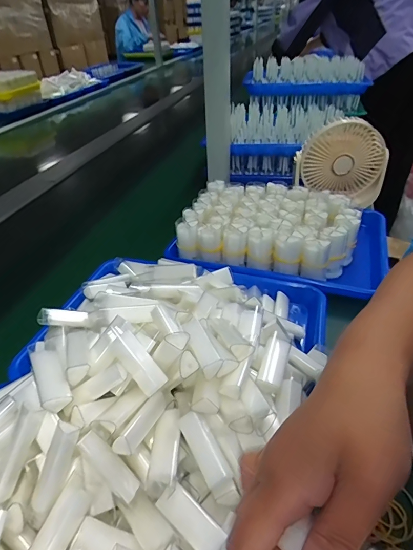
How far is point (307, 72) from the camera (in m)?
0.913
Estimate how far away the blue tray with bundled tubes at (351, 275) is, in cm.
59.5
